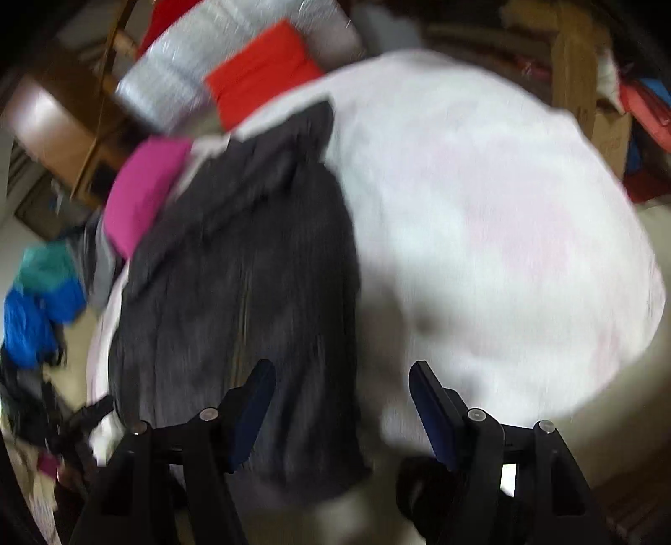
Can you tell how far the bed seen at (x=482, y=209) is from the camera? 17.5 cm
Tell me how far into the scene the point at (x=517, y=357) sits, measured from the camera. 12.6 cm
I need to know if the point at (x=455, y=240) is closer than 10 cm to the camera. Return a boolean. false
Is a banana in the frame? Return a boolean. false
